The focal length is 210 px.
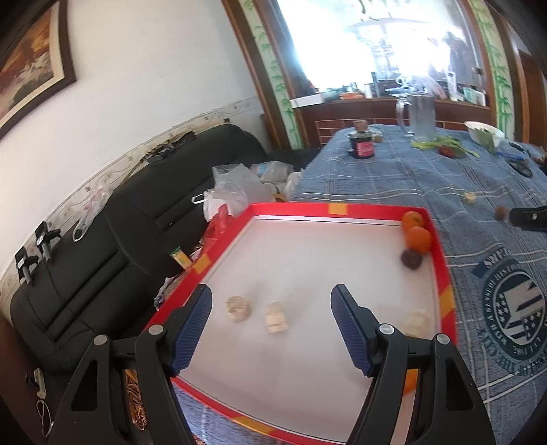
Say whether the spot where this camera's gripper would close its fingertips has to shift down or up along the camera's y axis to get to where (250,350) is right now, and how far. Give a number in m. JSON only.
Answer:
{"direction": "down", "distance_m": 0.067}

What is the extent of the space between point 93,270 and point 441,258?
1037mm

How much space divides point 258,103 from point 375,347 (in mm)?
1864

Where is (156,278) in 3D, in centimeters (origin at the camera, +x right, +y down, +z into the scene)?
(-49.4, 19.9, 79.2)

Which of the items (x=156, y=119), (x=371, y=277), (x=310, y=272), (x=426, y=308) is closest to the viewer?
(x=426, y=308)

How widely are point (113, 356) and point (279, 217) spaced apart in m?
0.28

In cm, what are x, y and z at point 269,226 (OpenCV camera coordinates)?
(-0.3, -0.7, 30.9)

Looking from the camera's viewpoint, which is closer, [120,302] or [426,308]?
[426,308]

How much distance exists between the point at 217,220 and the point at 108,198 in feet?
1.82

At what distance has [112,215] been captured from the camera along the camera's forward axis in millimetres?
718

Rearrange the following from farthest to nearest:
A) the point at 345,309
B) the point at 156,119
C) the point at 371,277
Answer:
1. the point at 156,119
2. the point at 371,277
3. the point at 345,309

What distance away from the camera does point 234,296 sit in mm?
195

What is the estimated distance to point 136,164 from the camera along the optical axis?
0.94 meters

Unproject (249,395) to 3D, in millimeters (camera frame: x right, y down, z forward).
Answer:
(-17, 126, 127)

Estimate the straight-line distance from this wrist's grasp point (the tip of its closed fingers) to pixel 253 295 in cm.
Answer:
8.9

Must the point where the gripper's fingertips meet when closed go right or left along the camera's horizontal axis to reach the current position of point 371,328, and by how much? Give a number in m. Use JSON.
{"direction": "right", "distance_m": 0.041}

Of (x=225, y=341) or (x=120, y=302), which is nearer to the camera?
(x=225, y=341)

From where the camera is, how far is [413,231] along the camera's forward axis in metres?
0.19

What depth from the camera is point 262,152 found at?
1.33 meters

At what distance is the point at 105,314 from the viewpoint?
2.061 ft

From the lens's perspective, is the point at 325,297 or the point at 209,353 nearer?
the point at 209,353

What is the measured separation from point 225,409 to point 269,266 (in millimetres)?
162

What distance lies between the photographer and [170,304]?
0.19 m

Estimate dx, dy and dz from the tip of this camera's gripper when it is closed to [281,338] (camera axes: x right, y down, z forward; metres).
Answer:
(0.009, 0.057, 0.034)

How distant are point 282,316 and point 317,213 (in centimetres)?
17.1

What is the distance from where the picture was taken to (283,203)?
0.999ft

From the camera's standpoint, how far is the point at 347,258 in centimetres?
22.3
